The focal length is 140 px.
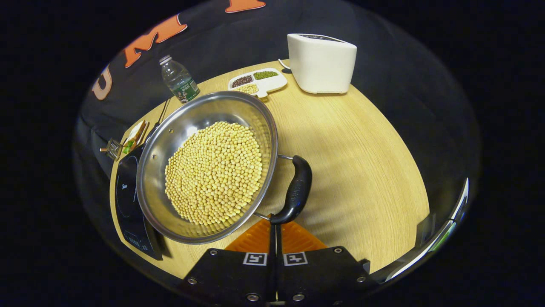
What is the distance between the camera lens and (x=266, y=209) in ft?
0.564

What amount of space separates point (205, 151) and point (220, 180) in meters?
0.071

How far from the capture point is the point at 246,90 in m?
0.295

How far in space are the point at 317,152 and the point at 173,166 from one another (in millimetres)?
271

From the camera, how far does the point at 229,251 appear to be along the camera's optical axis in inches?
2.43

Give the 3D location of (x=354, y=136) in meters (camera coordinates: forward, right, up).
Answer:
(0.207, 0.144, 0.040)

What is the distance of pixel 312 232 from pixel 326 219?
0.027 meters

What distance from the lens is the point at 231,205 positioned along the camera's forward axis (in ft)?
0.547

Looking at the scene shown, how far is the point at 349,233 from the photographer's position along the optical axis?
0.136m

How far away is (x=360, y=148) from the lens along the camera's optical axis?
195 mm

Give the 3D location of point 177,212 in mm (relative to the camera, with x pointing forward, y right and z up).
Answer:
(169, -161, -106)

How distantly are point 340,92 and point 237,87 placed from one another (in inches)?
10.06

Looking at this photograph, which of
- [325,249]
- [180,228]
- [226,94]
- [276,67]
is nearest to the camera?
[325,249]

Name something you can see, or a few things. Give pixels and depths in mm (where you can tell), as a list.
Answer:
- black induction cooktop (125, 200)
- wooden table (362, 149): 194 mm
- small wire basket (113, 148)
- white toaster (321, 62): 181 mm
- water bottle (179, 83)
- sandwich plate (135, 134)

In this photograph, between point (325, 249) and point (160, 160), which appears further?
point (160, 160)

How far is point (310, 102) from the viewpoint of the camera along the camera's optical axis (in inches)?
10.30

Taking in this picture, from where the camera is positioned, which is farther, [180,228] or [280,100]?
[280,100]

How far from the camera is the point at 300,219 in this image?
160mm
